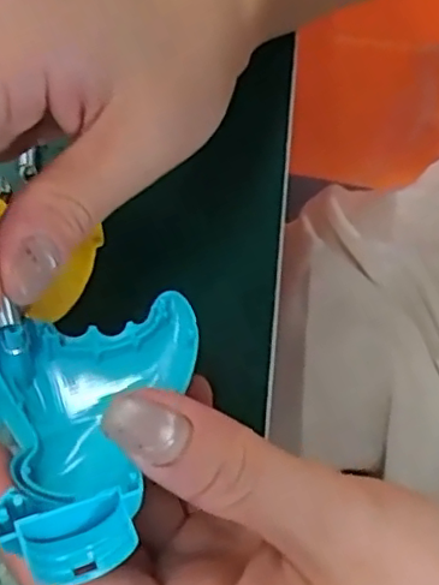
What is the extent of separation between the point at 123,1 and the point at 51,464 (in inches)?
4.98

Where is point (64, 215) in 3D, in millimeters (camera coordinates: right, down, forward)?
(-40, -20, 175)

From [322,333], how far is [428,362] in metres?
0.072

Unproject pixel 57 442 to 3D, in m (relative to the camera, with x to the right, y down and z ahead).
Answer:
(-0.042, 0.039, 0.179)

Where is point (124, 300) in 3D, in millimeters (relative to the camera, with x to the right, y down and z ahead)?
(-32, 3, 233)

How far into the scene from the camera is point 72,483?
0.561 ft

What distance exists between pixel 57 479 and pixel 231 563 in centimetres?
4.7

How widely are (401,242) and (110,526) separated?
11.69 inches

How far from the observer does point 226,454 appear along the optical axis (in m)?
0.152

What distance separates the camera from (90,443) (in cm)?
17.5

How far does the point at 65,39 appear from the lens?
0.169 m

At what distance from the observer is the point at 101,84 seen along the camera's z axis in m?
0.171

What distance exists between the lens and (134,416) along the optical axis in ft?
0.487

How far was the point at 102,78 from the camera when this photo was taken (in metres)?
0.171

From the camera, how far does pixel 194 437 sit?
15.3 cm

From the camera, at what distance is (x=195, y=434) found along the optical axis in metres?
0.154

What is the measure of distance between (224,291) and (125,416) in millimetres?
107
